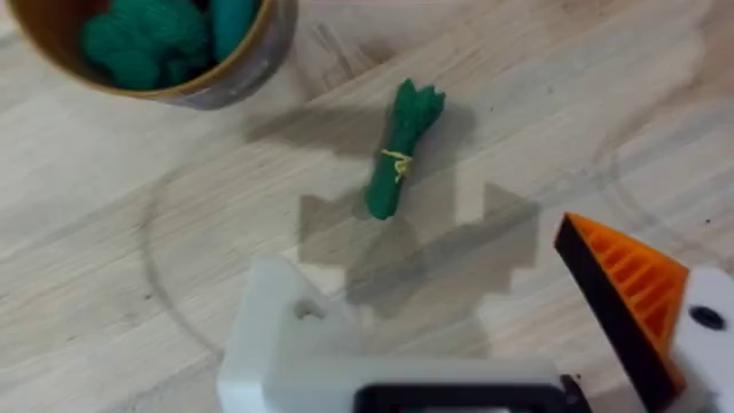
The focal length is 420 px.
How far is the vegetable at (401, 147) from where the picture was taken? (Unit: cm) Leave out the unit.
29.4
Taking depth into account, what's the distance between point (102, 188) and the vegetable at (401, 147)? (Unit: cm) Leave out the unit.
22.3
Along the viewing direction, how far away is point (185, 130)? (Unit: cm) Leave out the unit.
30.8
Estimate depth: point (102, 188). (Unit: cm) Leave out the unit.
31.0
